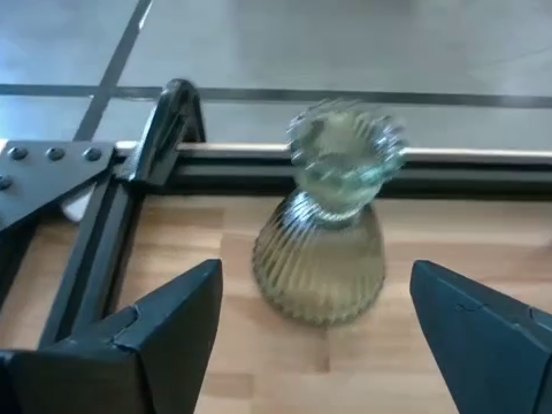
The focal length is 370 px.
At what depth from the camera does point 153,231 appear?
0.203m

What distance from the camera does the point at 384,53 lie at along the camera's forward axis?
174.5 centimetres

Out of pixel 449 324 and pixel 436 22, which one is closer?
pixel 449 324

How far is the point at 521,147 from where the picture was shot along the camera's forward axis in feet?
4.577

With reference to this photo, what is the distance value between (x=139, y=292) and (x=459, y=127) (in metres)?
1.550

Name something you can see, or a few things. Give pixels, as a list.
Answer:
- clear-grey holder [324,224]

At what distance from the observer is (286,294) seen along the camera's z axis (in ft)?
0.582

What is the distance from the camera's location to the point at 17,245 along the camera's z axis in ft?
0.602

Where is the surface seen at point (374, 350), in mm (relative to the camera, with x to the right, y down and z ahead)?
(44, 64, 165)

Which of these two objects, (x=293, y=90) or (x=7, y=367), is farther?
(x=293, y=90)

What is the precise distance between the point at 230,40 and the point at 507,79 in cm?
129.5

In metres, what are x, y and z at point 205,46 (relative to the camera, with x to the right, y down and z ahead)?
(-0.339, -0.771, 1.799)

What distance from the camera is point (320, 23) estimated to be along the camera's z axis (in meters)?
1.903

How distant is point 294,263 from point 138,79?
171.3 centimetres

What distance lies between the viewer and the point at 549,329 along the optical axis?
6.3 cm

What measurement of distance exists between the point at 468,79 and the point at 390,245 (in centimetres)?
174.2

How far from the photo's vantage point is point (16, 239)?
18.4 centimetres

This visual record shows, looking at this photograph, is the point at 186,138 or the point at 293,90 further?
the point at 293,90
